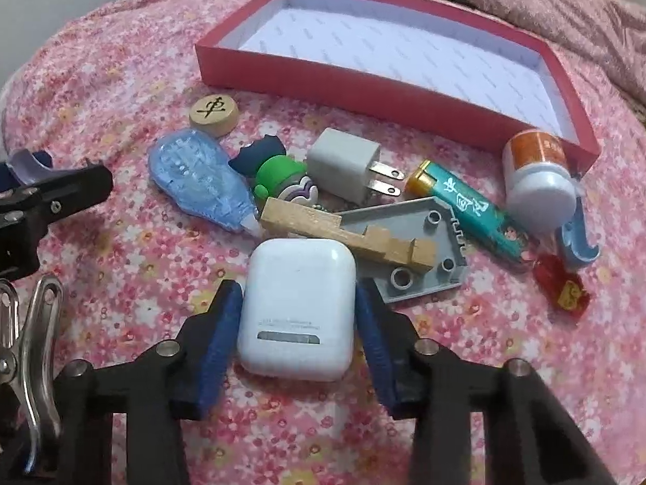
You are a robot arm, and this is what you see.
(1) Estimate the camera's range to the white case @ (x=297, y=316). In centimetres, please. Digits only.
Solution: 10.7
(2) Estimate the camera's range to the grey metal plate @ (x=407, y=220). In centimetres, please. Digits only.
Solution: 14.7
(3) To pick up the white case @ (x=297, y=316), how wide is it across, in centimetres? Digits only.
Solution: 4.0
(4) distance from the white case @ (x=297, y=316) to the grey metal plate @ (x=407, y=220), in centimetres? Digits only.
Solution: 7.3
